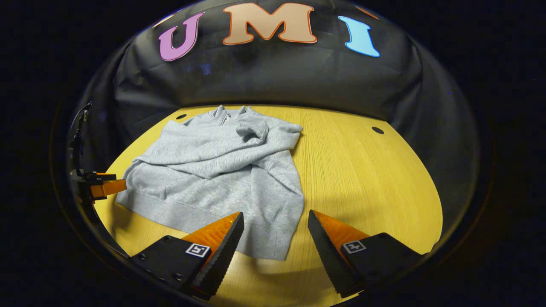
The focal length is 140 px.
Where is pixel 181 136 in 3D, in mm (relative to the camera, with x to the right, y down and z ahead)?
(-241, -60, 300)

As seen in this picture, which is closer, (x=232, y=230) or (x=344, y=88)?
(x=232, y=230)

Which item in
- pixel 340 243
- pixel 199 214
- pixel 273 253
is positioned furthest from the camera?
pixel 199 214

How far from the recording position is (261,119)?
0.415 meters

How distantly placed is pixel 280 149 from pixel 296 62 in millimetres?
424

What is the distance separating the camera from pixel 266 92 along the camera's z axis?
52.3cm

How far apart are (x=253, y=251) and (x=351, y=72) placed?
0.679 meters

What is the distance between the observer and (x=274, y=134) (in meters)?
0.300

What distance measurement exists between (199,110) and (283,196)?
24.16 inches

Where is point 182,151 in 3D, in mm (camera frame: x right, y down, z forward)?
(-218, -15, 277)

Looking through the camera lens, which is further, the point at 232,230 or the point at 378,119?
the point at 378,119

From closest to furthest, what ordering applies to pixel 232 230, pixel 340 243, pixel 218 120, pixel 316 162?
1. pixel 340 243
2. pixel 232 230
3. pixel 316 162
4. pixel 218 120

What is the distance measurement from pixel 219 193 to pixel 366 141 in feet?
1.418

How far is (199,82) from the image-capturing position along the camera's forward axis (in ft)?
1.597

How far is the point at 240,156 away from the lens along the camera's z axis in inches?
10.04

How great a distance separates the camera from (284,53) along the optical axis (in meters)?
0.382

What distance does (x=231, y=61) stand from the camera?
0.413 metres

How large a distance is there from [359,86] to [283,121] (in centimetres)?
40.3

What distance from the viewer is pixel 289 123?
1.153 ft

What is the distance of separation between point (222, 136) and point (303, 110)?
35.6 cm

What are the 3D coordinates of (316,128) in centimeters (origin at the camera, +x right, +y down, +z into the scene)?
(13.8, -10.2, 41.4)

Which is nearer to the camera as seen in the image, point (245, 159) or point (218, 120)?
point (245, 159)

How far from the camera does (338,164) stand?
0.285 metres
